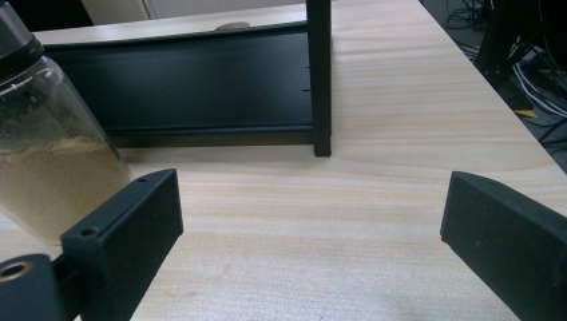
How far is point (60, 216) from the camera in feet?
0.30

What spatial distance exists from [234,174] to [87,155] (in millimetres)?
53

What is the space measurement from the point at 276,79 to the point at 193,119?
49 millimetres

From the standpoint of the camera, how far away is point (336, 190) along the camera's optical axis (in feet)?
0.36

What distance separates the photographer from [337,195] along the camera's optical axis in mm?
109

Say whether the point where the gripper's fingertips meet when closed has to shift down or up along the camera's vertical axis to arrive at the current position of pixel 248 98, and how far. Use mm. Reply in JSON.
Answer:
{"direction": "up", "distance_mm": 38}

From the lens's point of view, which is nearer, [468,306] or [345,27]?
[468,306]

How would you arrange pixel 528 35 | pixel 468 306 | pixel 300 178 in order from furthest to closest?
pixel 528 35 → pixel 300 178 → pixel 468 306

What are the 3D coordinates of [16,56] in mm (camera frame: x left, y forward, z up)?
(69, 75, 27)

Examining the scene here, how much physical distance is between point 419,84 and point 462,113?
30 millimetres

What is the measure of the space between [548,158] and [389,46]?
0.12 m

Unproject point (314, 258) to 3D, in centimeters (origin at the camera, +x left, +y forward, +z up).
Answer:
(-1.0, 9.2, -3.1)

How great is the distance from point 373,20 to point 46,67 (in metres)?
0.23

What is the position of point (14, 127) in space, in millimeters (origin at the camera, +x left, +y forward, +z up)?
(72, 77, 9)

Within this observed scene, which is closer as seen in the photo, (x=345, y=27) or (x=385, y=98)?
(x=385, y=98)

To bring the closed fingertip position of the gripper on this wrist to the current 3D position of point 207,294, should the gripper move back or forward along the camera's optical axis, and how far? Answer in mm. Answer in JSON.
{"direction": "back", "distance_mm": 26}

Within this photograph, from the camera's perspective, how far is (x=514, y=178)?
0.350 feet

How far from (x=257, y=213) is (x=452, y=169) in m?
0.08

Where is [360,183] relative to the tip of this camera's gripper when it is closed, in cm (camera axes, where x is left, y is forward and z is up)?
(-2.1, 0.0, -0.2)

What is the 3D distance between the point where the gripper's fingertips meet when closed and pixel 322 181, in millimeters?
8

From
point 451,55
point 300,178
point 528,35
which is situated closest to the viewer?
point 300,178

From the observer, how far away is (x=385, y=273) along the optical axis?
8.6 cm

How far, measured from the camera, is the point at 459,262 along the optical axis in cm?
8.6

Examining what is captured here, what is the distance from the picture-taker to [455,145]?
122 millimetres

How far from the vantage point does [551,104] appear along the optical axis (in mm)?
624

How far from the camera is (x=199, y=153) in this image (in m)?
0.14

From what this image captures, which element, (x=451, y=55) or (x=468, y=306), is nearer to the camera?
(x=468, y=306)
